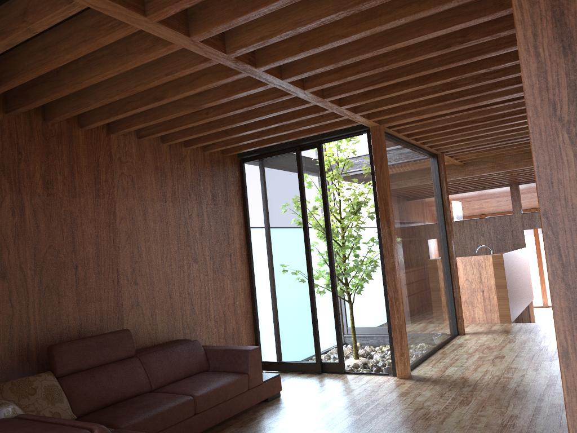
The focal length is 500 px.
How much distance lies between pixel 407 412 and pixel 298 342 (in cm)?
170

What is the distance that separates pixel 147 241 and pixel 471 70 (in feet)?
9.36

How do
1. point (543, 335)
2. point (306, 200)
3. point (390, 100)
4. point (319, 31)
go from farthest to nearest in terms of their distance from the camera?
point (543, 335), point (306, 200), point (390, 100), point (319, 31)

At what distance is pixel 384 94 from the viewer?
12.2 feet

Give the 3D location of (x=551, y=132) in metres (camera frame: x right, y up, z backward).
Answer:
(0.24, 0.08, -0.46)

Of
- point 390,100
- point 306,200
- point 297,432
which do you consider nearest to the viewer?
point 297,432

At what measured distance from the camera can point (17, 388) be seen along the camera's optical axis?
2.89 meters

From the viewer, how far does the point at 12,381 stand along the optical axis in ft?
9.55

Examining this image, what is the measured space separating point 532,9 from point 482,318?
276 inches

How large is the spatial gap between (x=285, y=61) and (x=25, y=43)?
1418 mm

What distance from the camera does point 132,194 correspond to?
415 centimetres

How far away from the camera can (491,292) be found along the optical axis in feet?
22.5

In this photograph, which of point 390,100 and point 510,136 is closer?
point 390,100

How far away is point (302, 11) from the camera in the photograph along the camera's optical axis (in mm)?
2460

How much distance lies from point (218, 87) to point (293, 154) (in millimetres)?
1753

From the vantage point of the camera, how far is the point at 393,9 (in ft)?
8.22

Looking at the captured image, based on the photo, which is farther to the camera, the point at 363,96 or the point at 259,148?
the point at 259,148

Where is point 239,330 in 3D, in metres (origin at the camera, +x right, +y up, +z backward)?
(-0.59, -1.13, -5.12)

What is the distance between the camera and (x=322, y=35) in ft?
8.91

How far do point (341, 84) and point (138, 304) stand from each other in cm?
236

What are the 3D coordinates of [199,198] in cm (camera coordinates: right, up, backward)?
(-94, 21, -484)

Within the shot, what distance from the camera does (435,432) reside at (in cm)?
311
